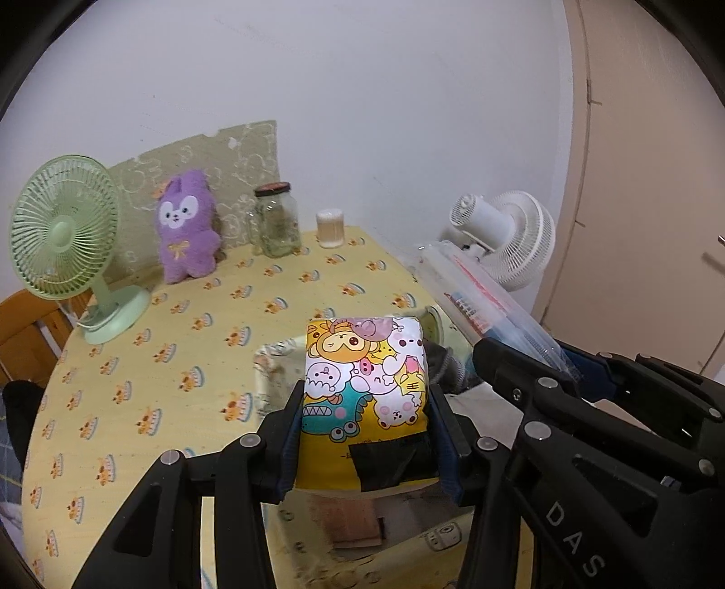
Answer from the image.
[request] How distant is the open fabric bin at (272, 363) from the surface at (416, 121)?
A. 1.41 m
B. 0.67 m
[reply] B
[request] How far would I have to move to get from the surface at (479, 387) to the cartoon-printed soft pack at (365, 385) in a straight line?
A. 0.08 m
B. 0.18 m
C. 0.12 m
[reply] C
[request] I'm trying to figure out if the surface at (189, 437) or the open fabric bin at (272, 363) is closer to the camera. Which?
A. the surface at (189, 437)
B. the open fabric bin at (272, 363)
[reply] B
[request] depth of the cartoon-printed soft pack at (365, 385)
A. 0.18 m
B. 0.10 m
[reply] B
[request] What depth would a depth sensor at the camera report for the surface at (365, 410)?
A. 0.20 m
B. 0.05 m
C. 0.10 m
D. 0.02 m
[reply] C
